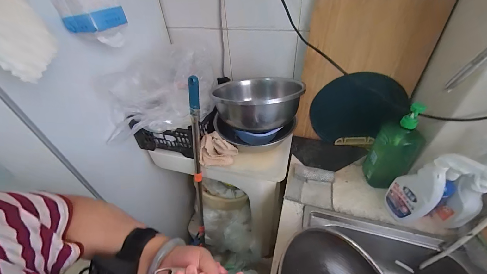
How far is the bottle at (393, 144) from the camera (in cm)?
60.0
